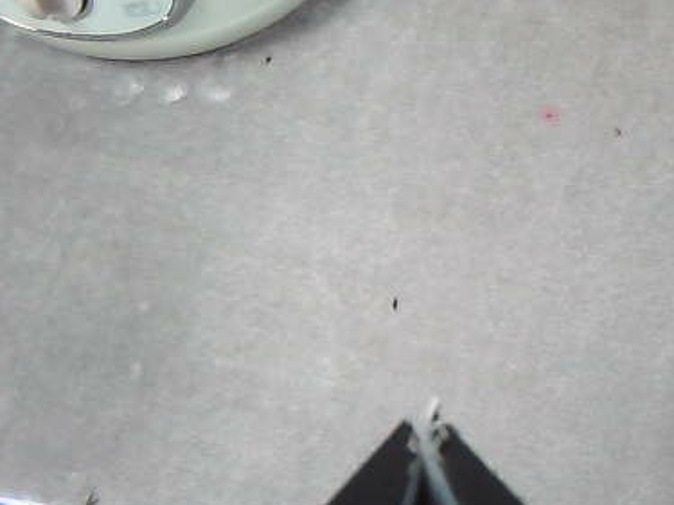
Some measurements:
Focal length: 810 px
**Question:** What is the depth value of the spot at (505, 335)? Round it.
**Answer:** I'd say 15 inches.

**Question:** How far is the spot at (223, 315) to the spot at (505, 335)? Round it.
**Answer:** Roughly 5 inches.

**Question:** In this picture, how far from the camera is the spot at (311, 79)? Round it.
**Answer:** 18 inches.

